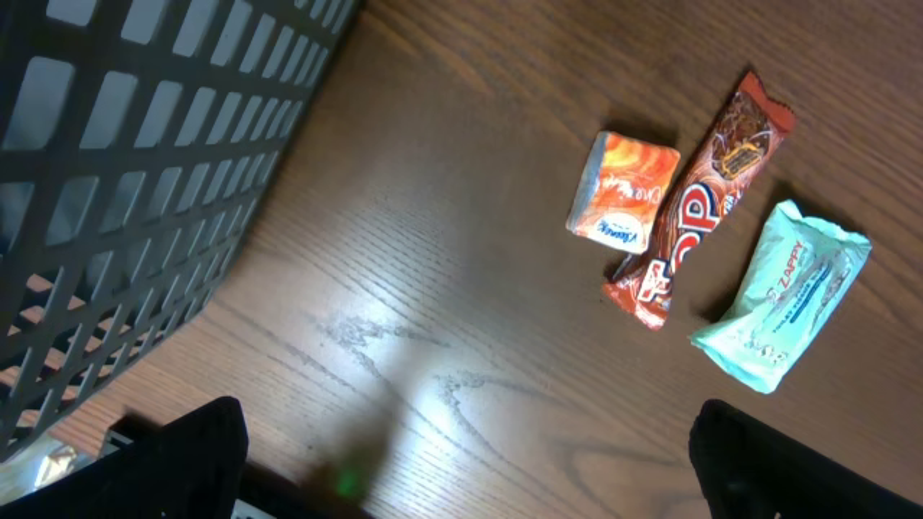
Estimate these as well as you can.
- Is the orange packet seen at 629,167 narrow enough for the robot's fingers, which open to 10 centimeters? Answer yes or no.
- Yes
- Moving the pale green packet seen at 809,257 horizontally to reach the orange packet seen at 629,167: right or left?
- Left
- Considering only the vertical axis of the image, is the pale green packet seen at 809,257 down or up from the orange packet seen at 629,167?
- Down
